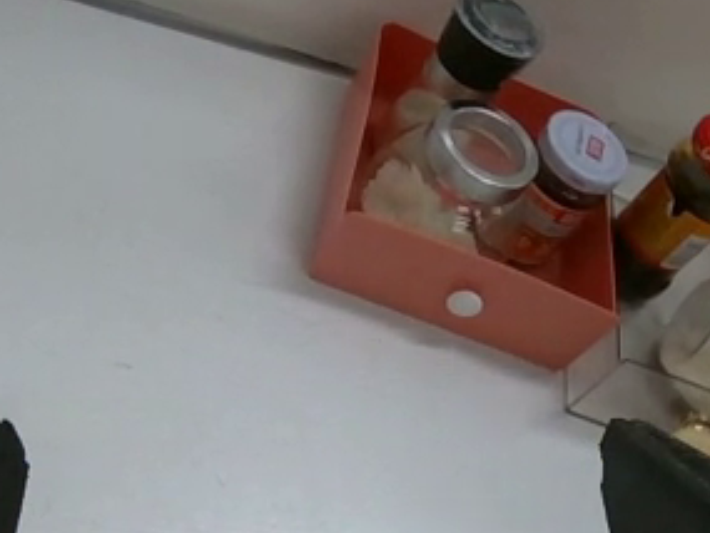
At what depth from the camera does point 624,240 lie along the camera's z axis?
673mm

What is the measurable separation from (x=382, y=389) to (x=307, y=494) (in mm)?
87

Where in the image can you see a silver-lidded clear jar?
(472, 150)

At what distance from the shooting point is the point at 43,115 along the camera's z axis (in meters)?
0.587

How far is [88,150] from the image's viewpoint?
1.918ft

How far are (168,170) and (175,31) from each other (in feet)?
0.432

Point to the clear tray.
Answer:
[636, 394]

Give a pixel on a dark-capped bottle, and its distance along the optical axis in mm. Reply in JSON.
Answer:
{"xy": [487, 33], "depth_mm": 591}

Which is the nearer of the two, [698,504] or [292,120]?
[698,504]

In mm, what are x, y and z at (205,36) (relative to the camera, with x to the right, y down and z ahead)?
(-105, -160, 692)

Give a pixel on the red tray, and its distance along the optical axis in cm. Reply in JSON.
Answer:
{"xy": [462, 300], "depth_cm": 58.9}

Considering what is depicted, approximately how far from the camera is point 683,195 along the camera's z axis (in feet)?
2.047

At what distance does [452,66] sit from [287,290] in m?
0.172

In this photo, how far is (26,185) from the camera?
0.551 m

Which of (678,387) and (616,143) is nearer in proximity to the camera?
(678,387)

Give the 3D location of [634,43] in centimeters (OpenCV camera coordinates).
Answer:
(21.1, -16.8, 74.9)

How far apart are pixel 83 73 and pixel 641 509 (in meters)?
0.553

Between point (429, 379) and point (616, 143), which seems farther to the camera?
point (616, 143)

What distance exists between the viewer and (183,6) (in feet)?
2.285

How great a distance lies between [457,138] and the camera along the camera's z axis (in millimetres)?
567

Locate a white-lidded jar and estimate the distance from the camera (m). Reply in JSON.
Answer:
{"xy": [574, 150], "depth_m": 0.618}

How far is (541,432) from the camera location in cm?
59.9
